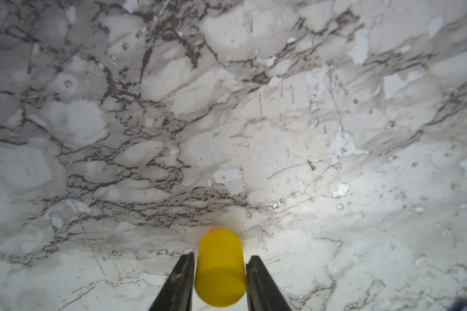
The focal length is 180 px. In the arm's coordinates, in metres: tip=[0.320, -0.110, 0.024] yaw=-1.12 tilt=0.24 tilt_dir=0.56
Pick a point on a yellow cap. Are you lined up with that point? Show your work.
Yellow cap: pixel (220, 277)
Going straight down, the gripper lands at: (218, 262)
Gap right in the picture ≈ 0.001 m
Gap up in the picture ≈ 0.003 m
Picture right, in the arm's axes = (cos(yaw), sin(yaw)) = (cos(-1.12), sin(-1.12)) = (0.436, -0.900)
Picture up, in the arm's axes = (-sin(yaw), cos(yaw)) = (0.900, 0.436)
Move = gap right · picture right + gap up · picture up = 0.001 · (0.436, -0.900) + 0.003 · (0.900, 0.436) = (0.003, 0.000) m
Target = tip + move = (0.320, -0.110) + (0.003, 0.000) = (0.323, -0.110) m
Length of the move = √(0.003² + 0.000²) = 0.003 m
Lined up (within 0.02 m)? 0.003 < 0.02, so yes
